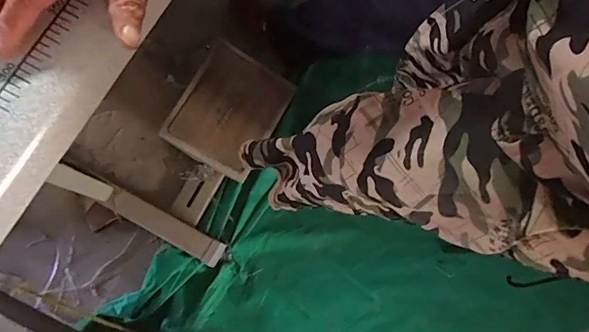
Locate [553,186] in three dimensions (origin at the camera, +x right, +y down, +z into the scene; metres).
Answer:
(0.242, 0.019, 0.387)

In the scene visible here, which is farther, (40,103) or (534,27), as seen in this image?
(534,27)

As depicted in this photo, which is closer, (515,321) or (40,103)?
(40,103)

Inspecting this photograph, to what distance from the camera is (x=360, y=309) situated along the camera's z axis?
0.905 meters

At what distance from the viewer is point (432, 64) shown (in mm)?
651

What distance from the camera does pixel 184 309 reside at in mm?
872

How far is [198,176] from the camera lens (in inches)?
37.44

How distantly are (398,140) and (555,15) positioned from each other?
212mm

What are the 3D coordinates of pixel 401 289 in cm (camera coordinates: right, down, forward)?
(23.5, 26.9, 90.8)

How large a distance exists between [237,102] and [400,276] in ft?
1.755

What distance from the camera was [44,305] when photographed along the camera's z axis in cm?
87.7

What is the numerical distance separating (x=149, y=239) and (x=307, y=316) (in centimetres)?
40.1

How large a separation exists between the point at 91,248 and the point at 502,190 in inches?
35.74

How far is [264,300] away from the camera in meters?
0.913

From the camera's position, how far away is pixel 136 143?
97.5 cm

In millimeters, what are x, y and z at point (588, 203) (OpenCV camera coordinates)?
(258, 33, 364)

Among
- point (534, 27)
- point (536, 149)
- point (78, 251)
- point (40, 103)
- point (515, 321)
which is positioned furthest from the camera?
point (78, 251)

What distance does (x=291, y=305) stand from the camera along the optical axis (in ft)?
2.998

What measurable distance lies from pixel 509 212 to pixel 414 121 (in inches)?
5.65

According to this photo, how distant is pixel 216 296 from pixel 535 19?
2.588ft

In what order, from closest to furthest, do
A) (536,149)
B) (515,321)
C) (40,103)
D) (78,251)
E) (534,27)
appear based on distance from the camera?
(40,103)
(534,27)
(536,149)
(515,321)
(78,251)

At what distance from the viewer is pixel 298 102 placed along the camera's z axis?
1000mm

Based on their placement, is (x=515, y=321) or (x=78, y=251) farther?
(x=78, y=251)
